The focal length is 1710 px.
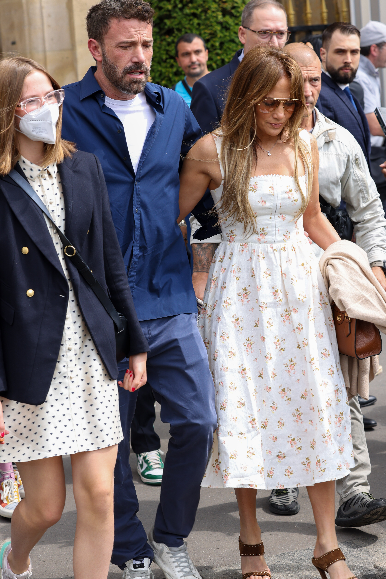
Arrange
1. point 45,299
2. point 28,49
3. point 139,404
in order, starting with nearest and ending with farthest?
1. point 45,299
2. point 139,404
3. point 28,49

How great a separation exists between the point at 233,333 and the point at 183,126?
95 cm

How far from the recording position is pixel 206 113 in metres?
8.27

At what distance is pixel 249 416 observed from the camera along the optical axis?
654cm

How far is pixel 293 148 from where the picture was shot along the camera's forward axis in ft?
22.2

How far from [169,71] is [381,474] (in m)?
10.2

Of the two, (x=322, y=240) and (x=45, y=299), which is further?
(x=322, y=240)

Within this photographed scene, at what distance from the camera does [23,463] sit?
18.6 feet

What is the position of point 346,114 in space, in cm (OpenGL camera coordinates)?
(87, 98, -963)

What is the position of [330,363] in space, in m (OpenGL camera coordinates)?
(0.54, -0.29, -6.65)

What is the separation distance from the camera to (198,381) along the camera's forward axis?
6466mm

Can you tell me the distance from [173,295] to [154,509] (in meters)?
2.12

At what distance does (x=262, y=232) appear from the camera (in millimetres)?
6626

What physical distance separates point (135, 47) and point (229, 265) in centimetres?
92

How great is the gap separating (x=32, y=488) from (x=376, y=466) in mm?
3866

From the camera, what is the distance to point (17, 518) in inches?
228

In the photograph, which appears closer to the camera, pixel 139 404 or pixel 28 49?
pixel 139 404

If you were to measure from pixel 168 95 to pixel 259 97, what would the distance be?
56cm

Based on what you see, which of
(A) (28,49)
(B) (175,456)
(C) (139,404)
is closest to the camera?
(B) (175,456)

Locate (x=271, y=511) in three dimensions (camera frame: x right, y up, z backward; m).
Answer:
(0.38, -1.08, -8.30)

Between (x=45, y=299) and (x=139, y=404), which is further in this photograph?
(x=139, y=404)

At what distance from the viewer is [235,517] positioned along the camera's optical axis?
8.27 meters

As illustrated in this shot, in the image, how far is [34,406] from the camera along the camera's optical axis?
5.50m
